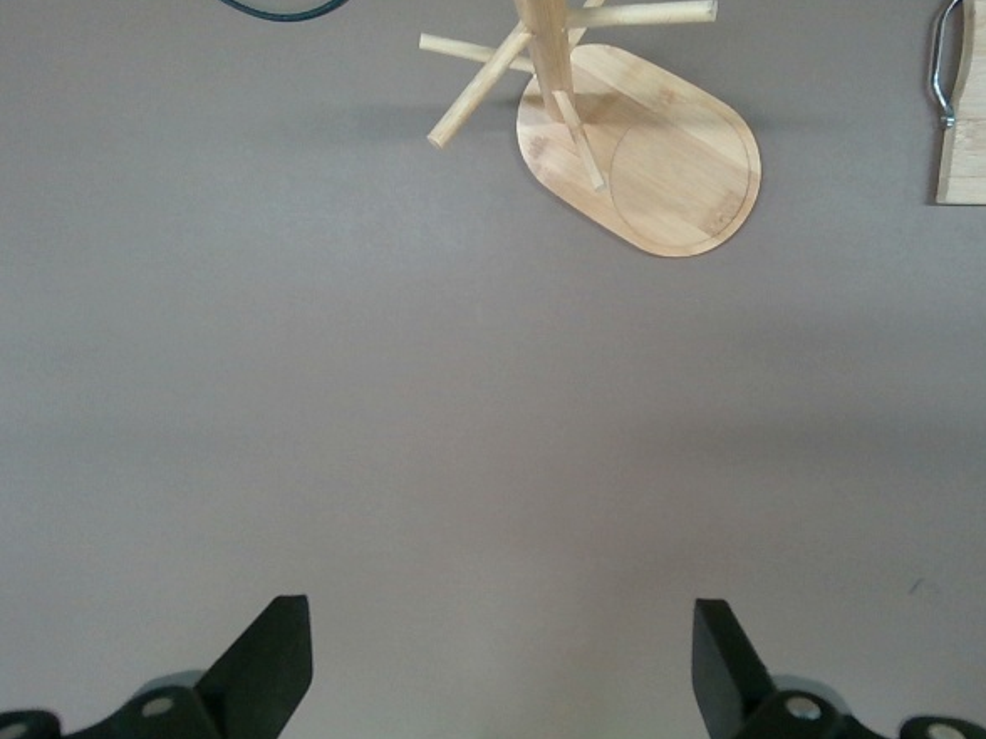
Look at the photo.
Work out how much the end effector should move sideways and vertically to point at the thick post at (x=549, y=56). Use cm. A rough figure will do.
right: 1, then up: 23
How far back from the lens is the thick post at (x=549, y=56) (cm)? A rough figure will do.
37
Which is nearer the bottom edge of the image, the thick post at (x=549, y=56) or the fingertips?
the fingertips
